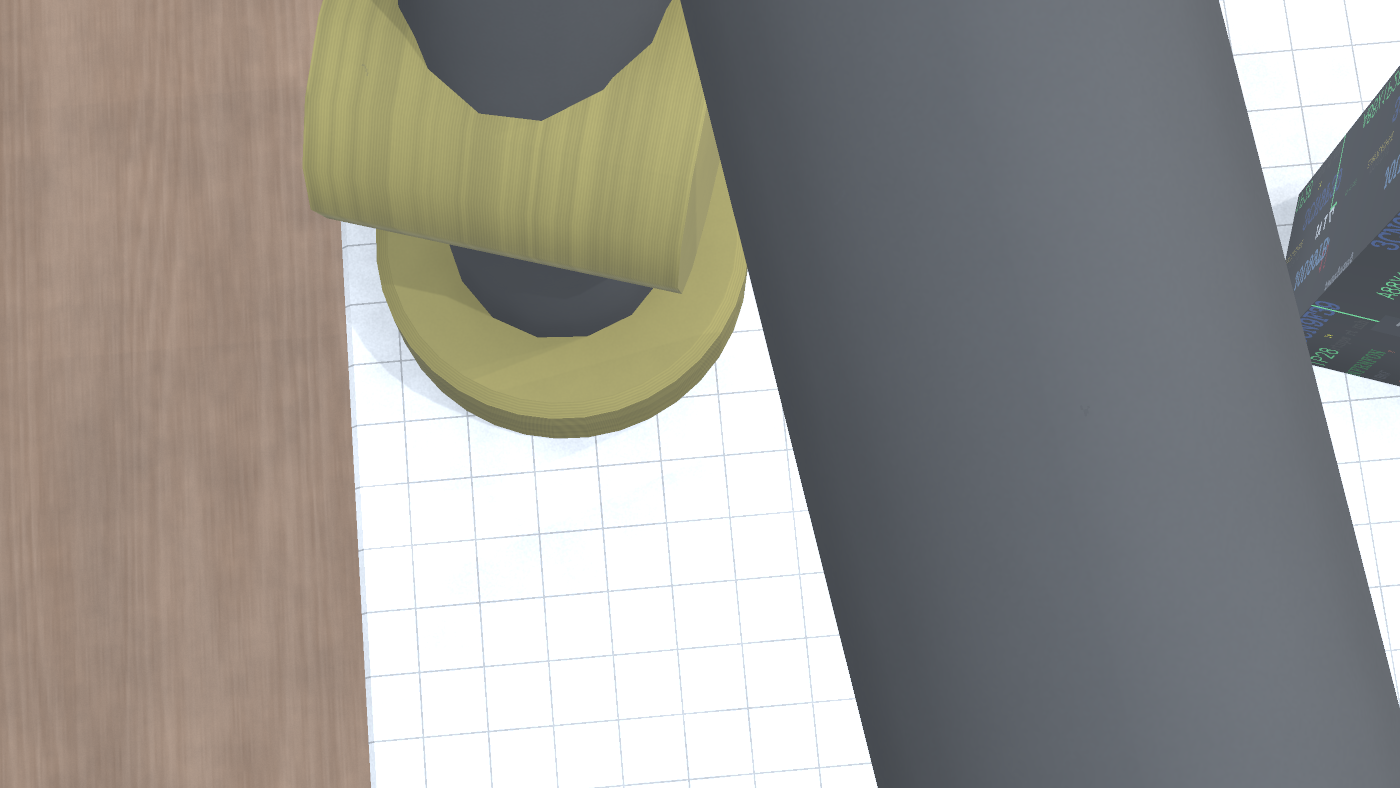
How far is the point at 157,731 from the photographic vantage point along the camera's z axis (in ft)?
5.172

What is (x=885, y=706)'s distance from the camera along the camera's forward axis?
0.283m

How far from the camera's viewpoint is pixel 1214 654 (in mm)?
263

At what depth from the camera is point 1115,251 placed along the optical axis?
264 millimetres

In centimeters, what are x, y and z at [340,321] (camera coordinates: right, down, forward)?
(-26.2, -5.3, 164.9)

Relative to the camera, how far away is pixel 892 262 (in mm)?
268

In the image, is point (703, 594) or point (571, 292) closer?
point (571, 292)

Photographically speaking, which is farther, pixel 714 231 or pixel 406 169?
pixel 714 231

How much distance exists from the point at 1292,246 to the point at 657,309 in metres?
0.206

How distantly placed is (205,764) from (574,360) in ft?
3.196

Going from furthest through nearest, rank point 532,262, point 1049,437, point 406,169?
point 532,262, point 406,169, point 1049,437

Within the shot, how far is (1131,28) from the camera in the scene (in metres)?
0.269

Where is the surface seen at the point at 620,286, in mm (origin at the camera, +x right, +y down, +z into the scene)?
(-23, -31, 656)

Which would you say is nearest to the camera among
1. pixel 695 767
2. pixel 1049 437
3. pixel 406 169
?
pixel 1049 437

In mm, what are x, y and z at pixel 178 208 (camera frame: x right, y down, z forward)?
(-385, -137, 1670)

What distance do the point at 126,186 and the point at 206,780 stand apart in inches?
17.43

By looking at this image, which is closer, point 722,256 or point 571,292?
point 571,292

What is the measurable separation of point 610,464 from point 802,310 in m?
0.437

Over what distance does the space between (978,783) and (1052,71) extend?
8.5 centimetres

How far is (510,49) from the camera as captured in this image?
0.518m

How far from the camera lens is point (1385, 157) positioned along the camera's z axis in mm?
617

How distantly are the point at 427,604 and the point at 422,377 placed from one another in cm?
7.3

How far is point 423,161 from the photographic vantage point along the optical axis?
54.7 cm
